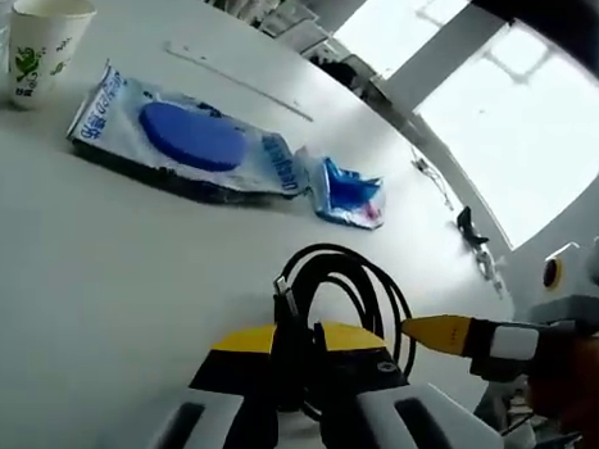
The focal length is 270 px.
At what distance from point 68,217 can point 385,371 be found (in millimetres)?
172

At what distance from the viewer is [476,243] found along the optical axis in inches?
35.74

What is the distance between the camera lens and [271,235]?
0.748ft

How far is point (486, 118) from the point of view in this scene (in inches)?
75.34

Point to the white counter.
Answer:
(45, 279)

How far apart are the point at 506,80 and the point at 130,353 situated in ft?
9.790

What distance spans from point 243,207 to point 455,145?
99.40 inches

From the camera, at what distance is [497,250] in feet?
5.664

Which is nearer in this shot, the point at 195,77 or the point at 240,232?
the point at 240,232

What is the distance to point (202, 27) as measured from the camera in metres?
0.440

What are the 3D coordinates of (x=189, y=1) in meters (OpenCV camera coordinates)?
(-0.312, -0.633, 0.533)

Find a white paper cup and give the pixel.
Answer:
[45, 46]

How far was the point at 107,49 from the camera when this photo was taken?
208 mm

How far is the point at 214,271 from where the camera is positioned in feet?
0.561

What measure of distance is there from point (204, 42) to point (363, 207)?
1.319 ft

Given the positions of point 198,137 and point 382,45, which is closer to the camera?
point 198,137

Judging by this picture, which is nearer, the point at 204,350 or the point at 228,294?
the point at 204,350

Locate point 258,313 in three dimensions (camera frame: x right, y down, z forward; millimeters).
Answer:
(-27, 60, 175)

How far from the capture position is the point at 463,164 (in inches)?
81.29

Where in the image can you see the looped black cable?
(346,284)
